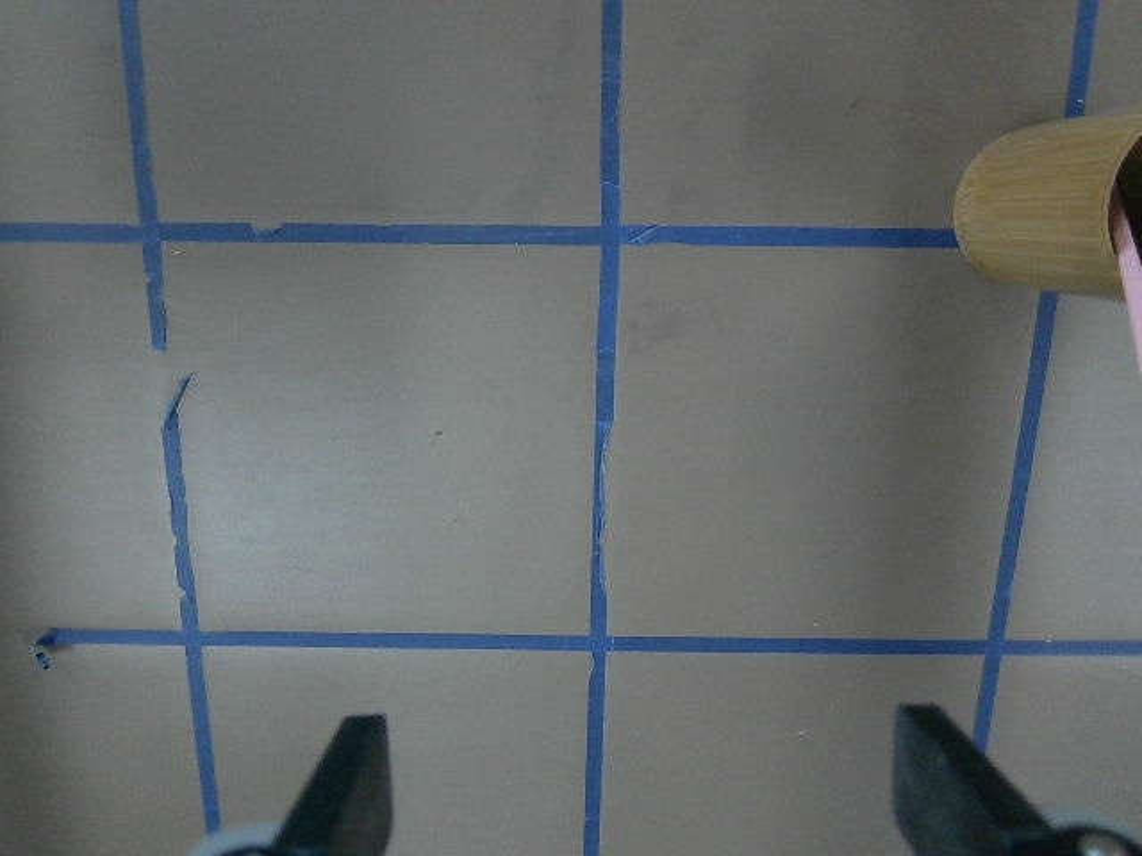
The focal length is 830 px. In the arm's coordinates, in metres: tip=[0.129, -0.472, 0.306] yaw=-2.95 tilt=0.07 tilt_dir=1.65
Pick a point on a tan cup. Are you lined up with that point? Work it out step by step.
Tan cup: at (1053, 204)
Going straight down, the gripper lands at: (601, 430)
Error right in the image ~ 0.188 m
Error up in the image ~ 0.110 m
Image right, in the arm's axes = (cos(yaw), sin(yaw)) = (cos(-2.95), sin(-2.95)) = (-0.982, -0.190)
Image up, in the arm's axes = (-sin(yaw), cos(yaw)) = (0.190, -0.982)
Move = error right * image right + error up * image up = 0.188 * (-0.982, -0.190) + 0.110 * (0.190, -0.982) = (-0.164, -0.144) m
Target = tip + move = (0.129, -0.472) + (-0.164, -0.144) = (-0.035, -0.616) m
Distance to move = sqrt((-0.164)**2 + (-0.144)**2) = 0.218 m
Lined up (within 0.02 m)? 0.218 >= 0.02, so no
